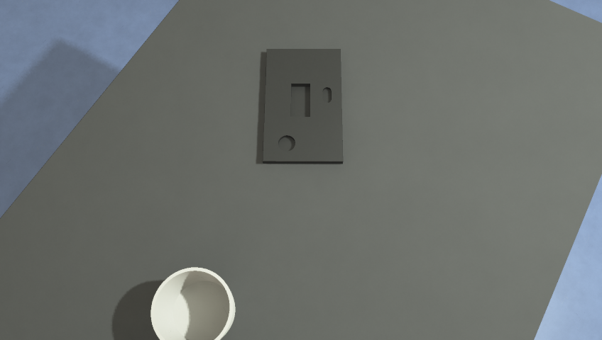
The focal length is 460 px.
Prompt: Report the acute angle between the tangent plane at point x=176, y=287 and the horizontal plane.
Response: approximately 84°

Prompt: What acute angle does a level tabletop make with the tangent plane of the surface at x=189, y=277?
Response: approximately 84°

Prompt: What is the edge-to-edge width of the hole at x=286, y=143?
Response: approximately 21 millimeters

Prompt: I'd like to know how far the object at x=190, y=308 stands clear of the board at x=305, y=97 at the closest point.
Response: approximately 143 millimeters

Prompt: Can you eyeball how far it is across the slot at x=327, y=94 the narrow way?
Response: approximately 11 millimeters

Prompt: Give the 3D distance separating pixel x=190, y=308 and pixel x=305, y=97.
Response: approximately 283 millimeters

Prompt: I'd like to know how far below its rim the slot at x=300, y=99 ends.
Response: approximately 7 millimeters

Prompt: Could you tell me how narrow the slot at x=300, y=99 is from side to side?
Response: approximately 24 millimeters

